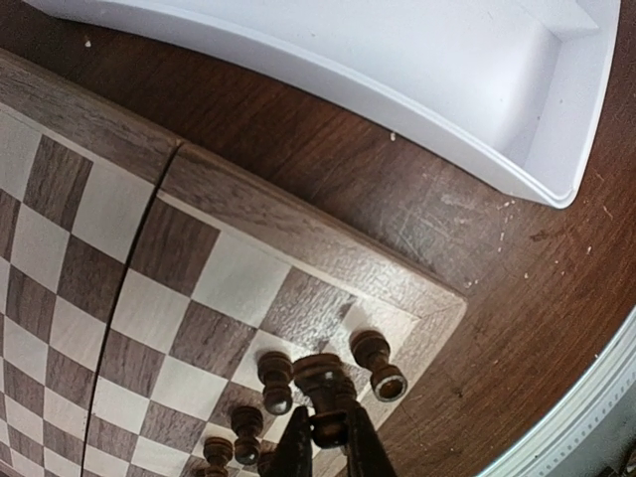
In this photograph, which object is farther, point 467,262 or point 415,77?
point 467,262

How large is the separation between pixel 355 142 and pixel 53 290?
15.0 centimetres

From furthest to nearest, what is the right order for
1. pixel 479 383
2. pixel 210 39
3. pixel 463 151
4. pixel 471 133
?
pixel 479 383 → pixel 471 133 → pixel 463 151 → pixel 210 39

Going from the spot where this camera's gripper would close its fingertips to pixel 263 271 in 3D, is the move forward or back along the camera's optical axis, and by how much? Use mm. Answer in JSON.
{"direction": "forward", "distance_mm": 33}

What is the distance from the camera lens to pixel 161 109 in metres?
0.124

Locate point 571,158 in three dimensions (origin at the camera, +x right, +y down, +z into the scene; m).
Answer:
(0.113, -0.041, 0.122)

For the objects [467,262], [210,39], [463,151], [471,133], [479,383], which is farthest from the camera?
[479,383]

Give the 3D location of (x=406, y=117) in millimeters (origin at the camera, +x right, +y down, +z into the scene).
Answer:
(29, -47, 112)

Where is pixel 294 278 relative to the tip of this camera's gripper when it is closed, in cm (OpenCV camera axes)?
(-1.4, -4.1, 3.5)

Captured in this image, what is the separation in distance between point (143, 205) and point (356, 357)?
0.342ft

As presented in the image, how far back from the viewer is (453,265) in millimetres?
168

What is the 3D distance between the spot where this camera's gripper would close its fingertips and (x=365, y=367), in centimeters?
4.1

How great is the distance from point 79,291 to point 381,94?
0.460 ft

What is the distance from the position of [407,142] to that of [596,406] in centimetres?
34.5

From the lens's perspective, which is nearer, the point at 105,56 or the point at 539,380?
the point at 105,56

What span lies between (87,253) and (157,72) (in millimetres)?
82

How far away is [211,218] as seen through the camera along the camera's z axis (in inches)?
4.59

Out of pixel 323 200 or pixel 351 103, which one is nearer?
pixel 351 103

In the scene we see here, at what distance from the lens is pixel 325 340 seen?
0.139 metres

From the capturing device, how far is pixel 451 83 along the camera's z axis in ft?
0.452

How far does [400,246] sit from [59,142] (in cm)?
15.9

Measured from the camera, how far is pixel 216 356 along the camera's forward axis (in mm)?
133

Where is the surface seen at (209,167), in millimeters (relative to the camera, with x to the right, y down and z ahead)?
(-42, -28, 111)

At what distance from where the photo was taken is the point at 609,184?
0.574 ft

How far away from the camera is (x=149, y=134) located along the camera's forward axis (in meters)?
0.104

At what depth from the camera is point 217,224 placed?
11.7 centimetres

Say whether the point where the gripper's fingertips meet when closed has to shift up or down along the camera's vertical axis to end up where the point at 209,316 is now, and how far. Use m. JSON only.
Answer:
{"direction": "up", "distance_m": 0.026}
